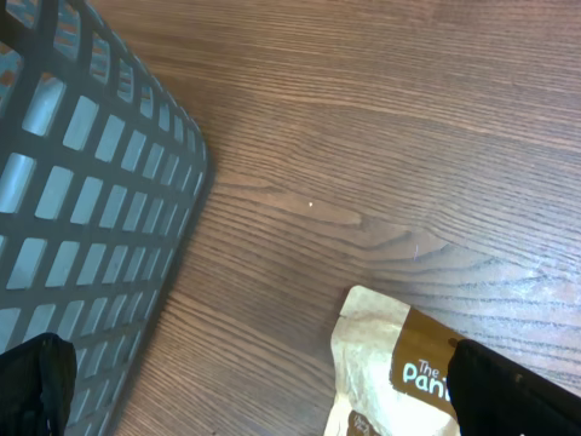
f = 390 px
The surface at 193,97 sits 0.388 meters from the camera.
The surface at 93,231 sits 0.214 meters from the camera.
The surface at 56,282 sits 0.199 meters from the camera.
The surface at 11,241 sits 0.163 meters from the camera.
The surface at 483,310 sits 0.296 meters from the camera.
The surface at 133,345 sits 0.312 meters from the camera.
